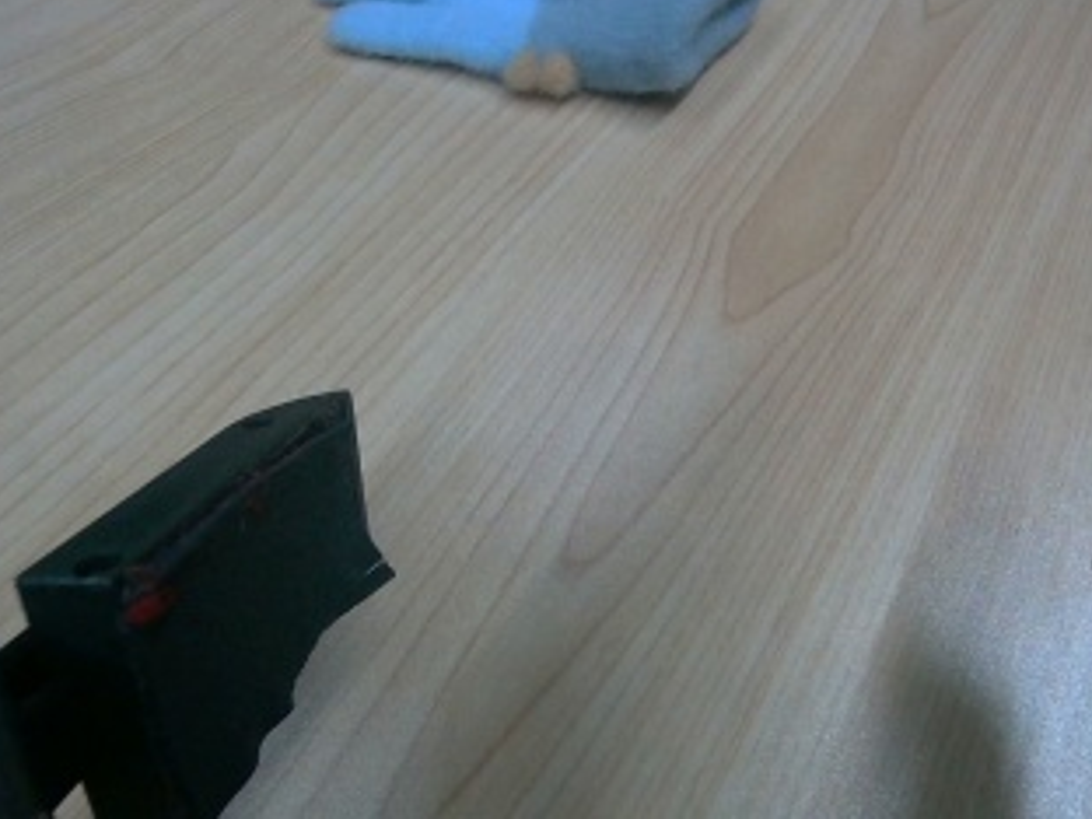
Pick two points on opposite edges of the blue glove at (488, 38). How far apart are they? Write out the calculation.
Real size ≈ 11.3 cm
Edge pixels: (327, 38), (740, 38)
Apparent size = 740 − 327 = 413 px
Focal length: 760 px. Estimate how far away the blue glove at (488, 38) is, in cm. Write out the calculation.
Depth = focal length × real size ÷ apparent size = 760 × 11.3 ÷ 413 = 20.8 cm
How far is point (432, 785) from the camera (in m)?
0.103
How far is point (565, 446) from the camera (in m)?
0.135
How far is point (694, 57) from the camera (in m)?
0.188
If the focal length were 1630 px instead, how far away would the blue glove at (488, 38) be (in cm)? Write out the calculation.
Depth = focal length × real size ÷ apparent size = 1630 × 11.3 ÷ 413 = 44.6 cm
